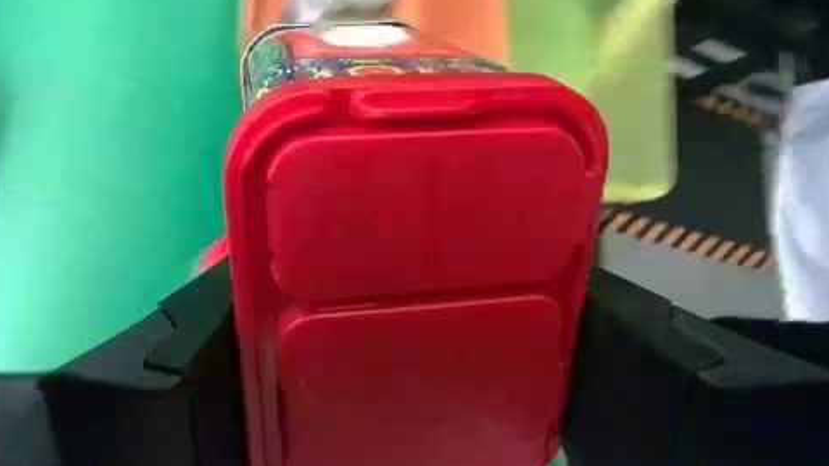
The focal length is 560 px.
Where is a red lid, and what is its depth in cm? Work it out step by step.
Position in the image: (415, 225)
Edges: (227, 247), (588, 278)
Span in the image = √((588 - 227)² + (278 - 247)²) = 362 px
Real span ≈ 4.8 cm
Distance = focal length · real span / span in the image = 560 · 4.8 / 362 = 7.4 cm
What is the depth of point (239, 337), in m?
0.070
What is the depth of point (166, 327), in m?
0.069
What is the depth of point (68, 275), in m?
0.288
